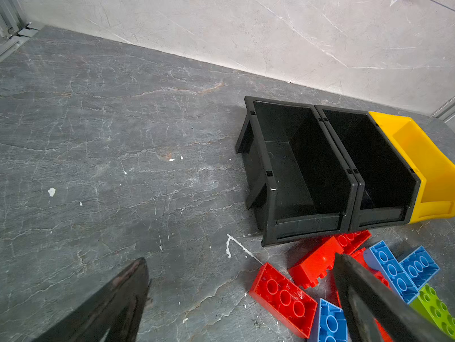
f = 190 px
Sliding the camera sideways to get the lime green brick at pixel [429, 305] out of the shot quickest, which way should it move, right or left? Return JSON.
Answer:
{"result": "left"}
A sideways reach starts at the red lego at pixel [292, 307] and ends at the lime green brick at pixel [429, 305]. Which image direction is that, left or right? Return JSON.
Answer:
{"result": "right"}
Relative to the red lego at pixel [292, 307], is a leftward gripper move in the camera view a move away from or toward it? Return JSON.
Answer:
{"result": "away from"}
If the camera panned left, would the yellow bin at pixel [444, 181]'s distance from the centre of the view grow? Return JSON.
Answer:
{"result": "yes"}
